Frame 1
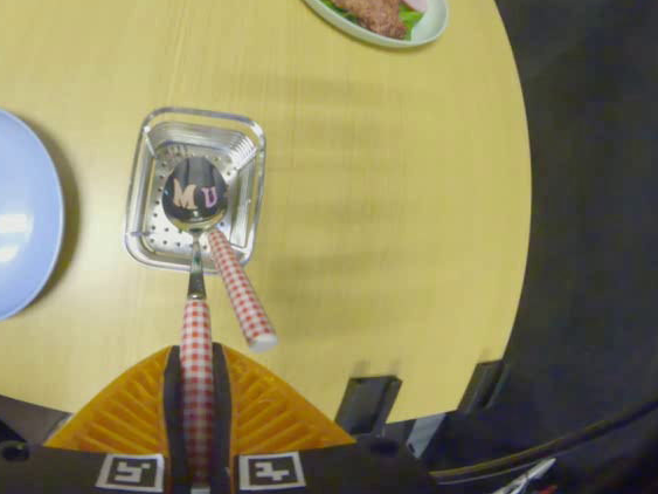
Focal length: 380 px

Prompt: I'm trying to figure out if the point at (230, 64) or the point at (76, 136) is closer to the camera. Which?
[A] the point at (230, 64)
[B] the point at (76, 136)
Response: B

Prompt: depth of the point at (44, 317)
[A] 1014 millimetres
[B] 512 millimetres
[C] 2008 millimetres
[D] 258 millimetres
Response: D

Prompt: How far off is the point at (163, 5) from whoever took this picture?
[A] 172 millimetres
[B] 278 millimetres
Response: B

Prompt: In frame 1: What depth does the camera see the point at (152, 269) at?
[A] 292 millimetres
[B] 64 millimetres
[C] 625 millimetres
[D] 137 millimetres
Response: A

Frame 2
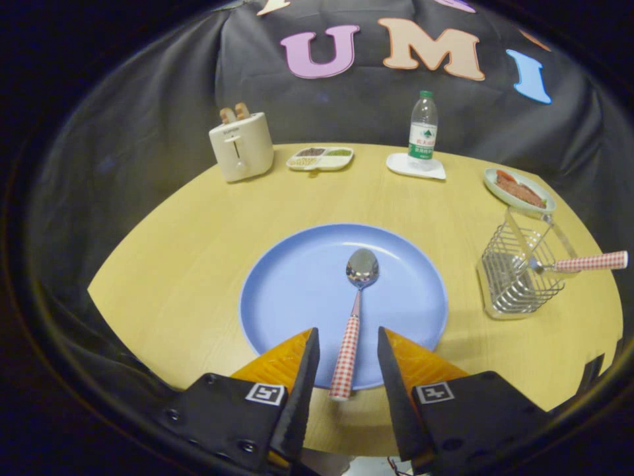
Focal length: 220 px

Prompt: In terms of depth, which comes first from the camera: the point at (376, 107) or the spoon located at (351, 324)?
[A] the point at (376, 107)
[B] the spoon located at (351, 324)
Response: B

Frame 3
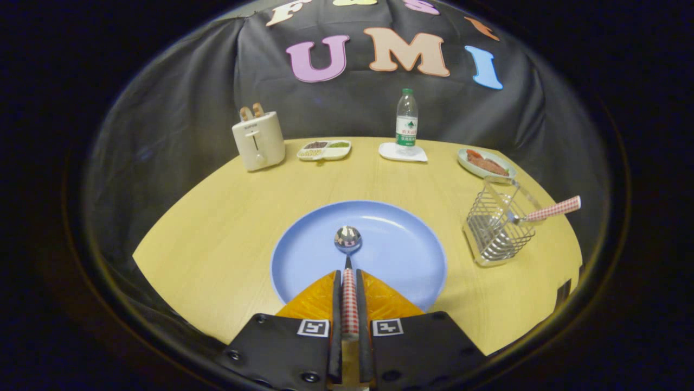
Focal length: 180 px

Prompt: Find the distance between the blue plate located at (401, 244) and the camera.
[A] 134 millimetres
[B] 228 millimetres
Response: B

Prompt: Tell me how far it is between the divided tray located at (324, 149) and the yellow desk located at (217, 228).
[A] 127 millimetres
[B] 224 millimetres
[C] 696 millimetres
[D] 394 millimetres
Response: D

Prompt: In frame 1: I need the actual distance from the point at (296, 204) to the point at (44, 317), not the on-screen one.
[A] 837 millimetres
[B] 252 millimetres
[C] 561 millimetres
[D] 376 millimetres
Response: B

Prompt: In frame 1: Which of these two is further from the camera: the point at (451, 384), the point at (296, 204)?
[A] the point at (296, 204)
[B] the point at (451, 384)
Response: B

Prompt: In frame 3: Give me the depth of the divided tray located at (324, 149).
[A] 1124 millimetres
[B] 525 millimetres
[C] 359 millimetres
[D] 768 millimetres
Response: B

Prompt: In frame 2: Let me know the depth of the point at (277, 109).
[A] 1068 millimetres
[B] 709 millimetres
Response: B

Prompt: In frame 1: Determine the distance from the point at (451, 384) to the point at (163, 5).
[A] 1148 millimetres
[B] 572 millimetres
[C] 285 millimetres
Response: B

